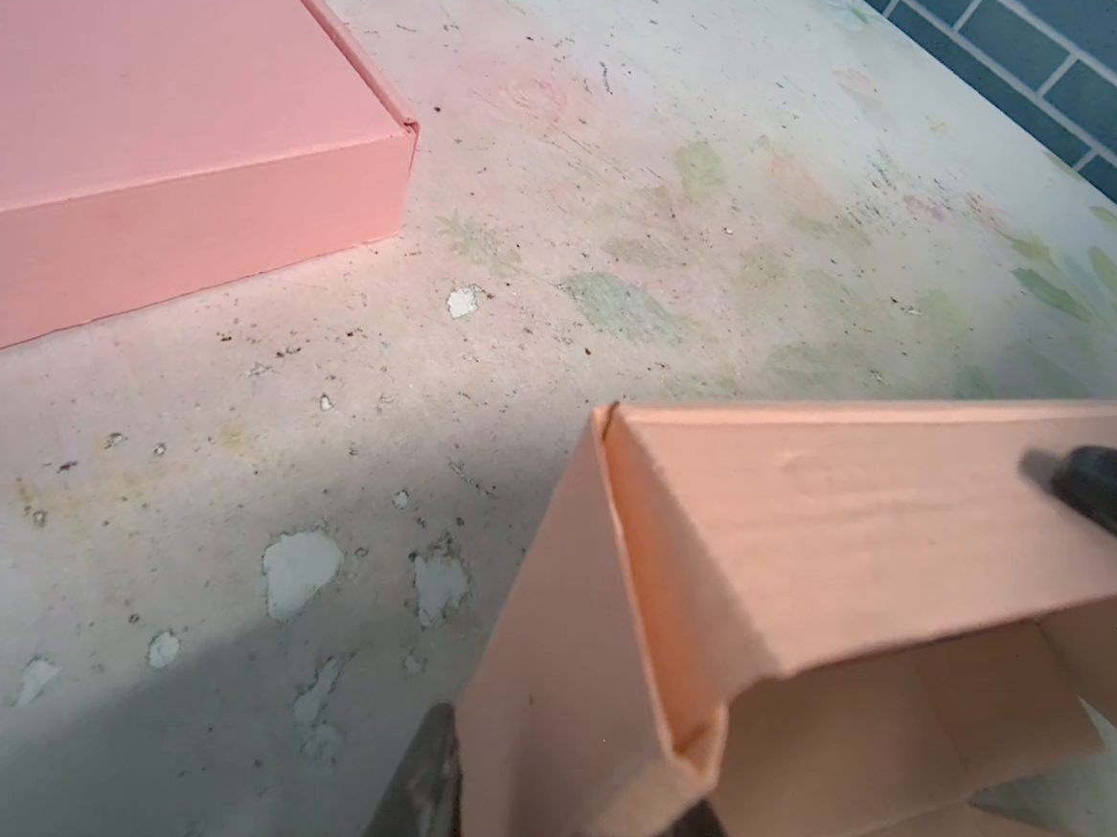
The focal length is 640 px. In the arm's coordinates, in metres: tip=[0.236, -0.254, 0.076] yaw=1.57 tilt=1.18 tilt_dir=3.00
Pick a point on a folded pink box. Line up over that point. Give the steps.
Folded pink box: at (37, 124)
Where the gripper would land: (529, 729)
Error right in the image ~ -0.121 m
Error up in the image ~ 0.126 m
Image right, in the arm's axes = (cos(yaw), sin(yaw)) = (cos(1.57), sin(1.57)) = (0.001, 1.000)
Image up, in the arm's axes = (-sin(yaw), cos(yaw)) = (-1.000, 0.001)
Move = error right * image right + error up * image up = -0.121 * (0.001, 1.000) + 0.126 * (-1.000, 0.001) = (-0.126, -0.121) m
Goal = tip + move = (0.236, -0.254) + (-0.126, -0.121) = (0.110, -0.375) m
Distance to move = sqrt((-0.126)**2 + (-0.121)**2) = 0.175 m
Already lined up (within 0.02 m)? 0.175 >= 0.02, so no
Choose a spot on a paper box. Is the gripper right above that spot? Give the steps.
Paper box: at (883, 524)
Where the gripper would land: (529, 729)
Error right in the image ~ 0.034 m
Error up in the image ~ 0.016 m
Image right, in the arm's axes = (cos(yaw), sin(yaw)) = (cos(1.57), sin(1.57)) = (0.001, 1.000)
Image up, in the arm's axes = (-sin(yaw), cos(yaw)) = (-1.000, 0.001)
Move = error right * image right + error up * image up = 0.034 * (0.001, 1.000) + 0.016 * (-1.000, 0.001) = (-0.016, 0.034) m
Goal = tip + move = (0.236, -0.254) + (-0.016, 0.034) = (0.220, -0.220) m
Distance to move = sqrt((-0.016)**2 + 0.034**2) = 0.038 m
Lined up (within 0.02 m)? 0.038 >= 0.02, so no
